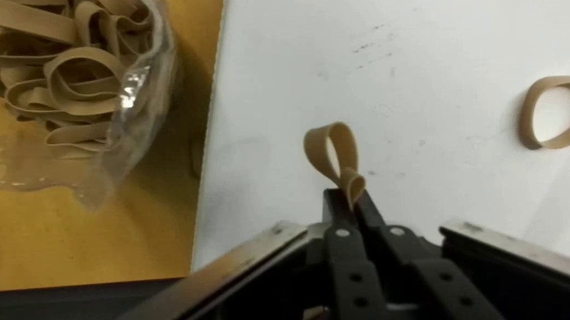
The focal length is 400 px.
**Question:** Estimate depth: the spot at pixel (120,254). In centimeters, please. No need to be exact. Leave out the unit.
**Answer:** 48

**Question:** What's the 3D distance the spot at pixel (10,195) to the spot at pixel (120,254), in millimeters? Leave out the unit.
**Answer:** 137

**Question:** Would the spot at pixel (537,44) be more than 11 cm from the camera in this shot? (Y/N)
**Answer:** Y

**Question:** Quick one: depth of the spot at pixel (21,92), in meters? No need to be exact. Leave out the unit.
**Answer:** 0.25

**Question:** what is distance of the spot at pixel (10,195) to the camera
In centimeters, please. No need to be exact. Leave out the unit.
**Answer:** 45

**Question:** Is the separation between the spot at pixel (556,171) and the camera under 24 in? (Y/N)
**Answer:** Y

